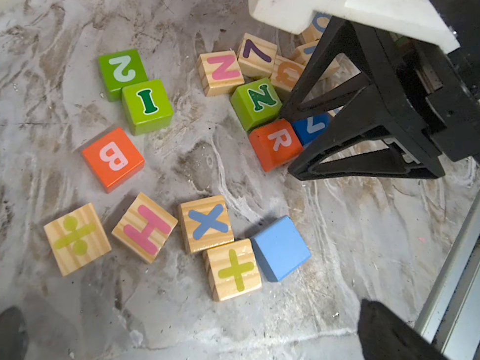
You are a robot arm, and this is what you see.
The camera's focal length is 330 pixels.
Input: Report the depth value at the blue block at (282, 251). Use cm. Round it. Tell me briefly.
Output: Looks like 22 centimetres.
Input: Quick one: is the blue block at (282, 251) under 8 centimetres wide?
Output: Yes
